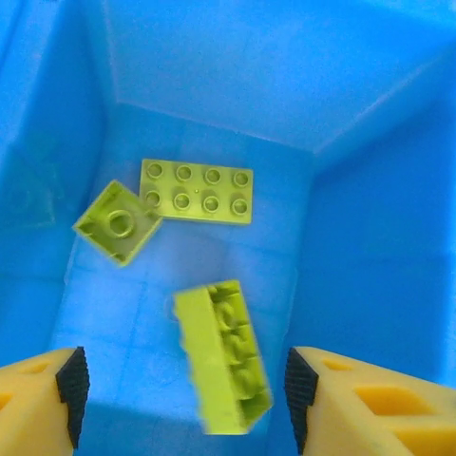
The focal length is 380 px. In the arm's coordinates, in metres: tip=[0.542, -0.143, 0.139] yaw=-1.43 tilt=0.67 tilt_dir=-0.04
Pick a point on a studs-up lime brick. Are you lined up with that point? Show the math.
Studs-up lime brick: at (219, 342)
Where the gripper would land, going straight down: (157, 334)
Gap right in the picture ≈ 0.024 m
Gap up in the picture ≈ -0.001 m
Picture right, in the arm's axes = (cos(yaw), sin(yaw)) = (cos(-1.43), sin(-1.43)) = (0.140, -0.990)
Picture up, in the arm's axes = (-sin(yaw), cos(yaw)) = (0.990, 0.140)
Move = gap right × picture right + gap up × picture up = 0.024 × (0.140, -0.990) + (-0.001) × (0.990, 0.140) = (0.002, -0.024) m
New position = tip + move = (0.542, -0.143) + (0.002, -0.024) = (0.544, -0.167) m
Distance to move = √(0.002² + (-0.024)²) = 0.024 m
Lined up (within 0.02 m)? 0.024 ≥ 0.02, so no
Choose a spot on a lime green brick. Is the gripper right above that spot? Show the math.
Lime green brick: at (118, 223)
Where the gripper would land, going straight down: (157, 334)
Gap right in the picture ≈ -0.021 m
Gap up in the picture ≈ 0.056 m
Picture right, in the arm's axes = (cos(yaw), sin(yaw)) = (cos(-1.43), sin(-1.43)) = (0.140, -0.990)
Picture up, in the arm's axes = (-sin(yaw), cos(yaw)) = (0.990, 0.140)
Move = gap right × picture right + gap up × picture up = -0.021 × (0.140, -0.990) + 0.056 × (0.990, 0.140) = (0.053, 0.029) m
New position = tip + move = (0.542, -0.143) + (0.053, 0.029) = (0.595, -0.114) m
Distance to move = √(0.053² + 0.029²) = 0.060 m
Lined up (within 0.02 m)? 0.060 ≥ 0.02, so no
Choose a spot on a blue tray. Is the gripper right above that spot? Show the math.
Blue tray: at (337, 99)
Where the gripper would land, going straight down: (157, 334)
Gap right in the picture ≈ 0.079 m
Gap up in the picture ≈ 0.108 m
Picture right, in the arm's axes = (cos(yaw), sin(yaw)) = (cos(-1.43), sin(-1.43)) = (0.140, -0.990)
Picture up, in the arm's axes = (-sin(yaw), cos(yaw)) = (0.990, 0.140)
Move = gap right × picture right + gap up × picture up = 0.079 × (0.140, -0.990) + 0.108 × (0.990, 0.140) = (0.118, -0.063) m
New position = tip + move = (0.542, -0.143) + (0.118, -0.063) = (0.660, -0.206) m
Distance to move = √(0.118² + (-0.063)²) = 0.134 m
Lined up (within 0.02 m)? 0.134 ≥ 0.02, so no
